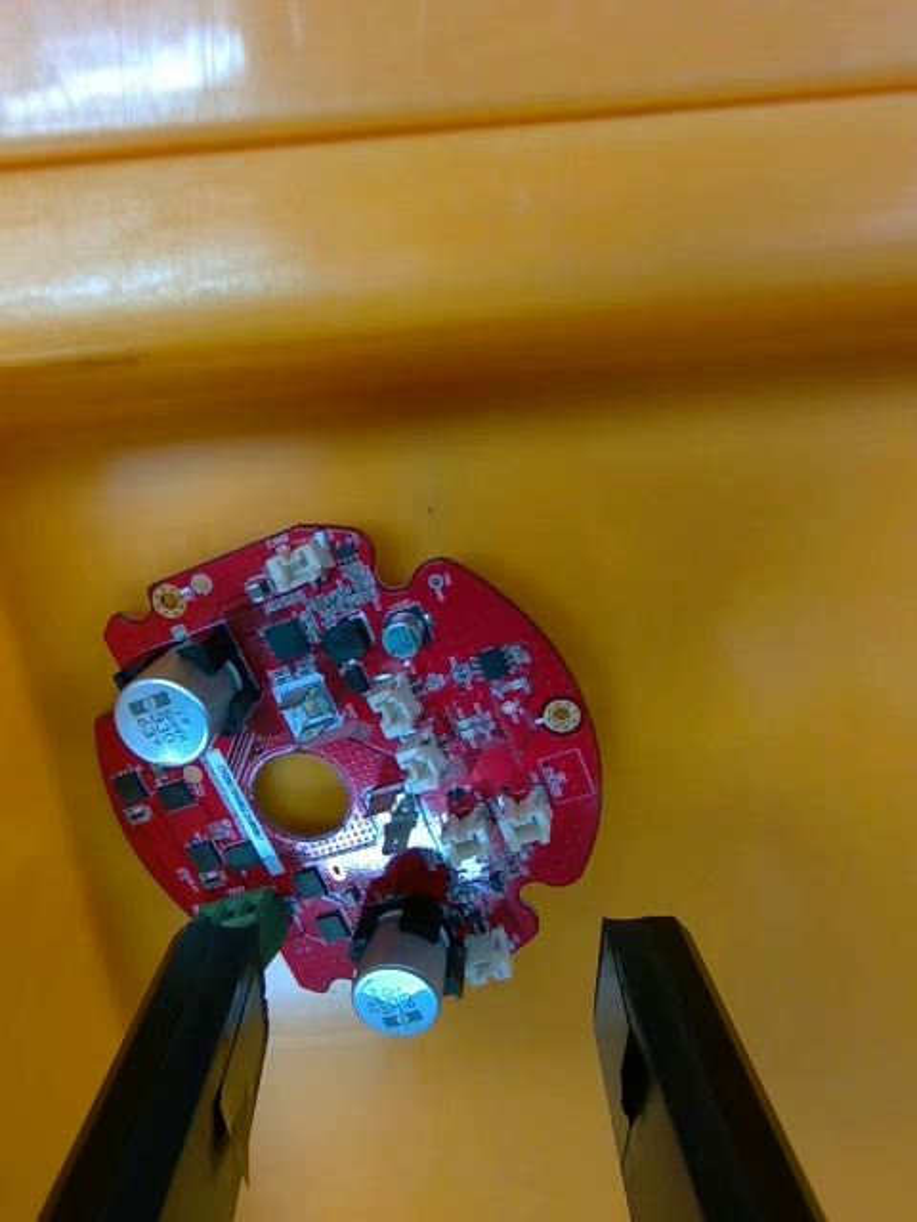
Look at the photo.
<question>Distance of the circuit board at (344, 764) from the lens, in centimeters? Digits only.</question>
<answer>13.3</answer>
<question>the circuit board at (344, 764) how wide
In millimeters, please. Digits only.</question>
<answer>93</answer>
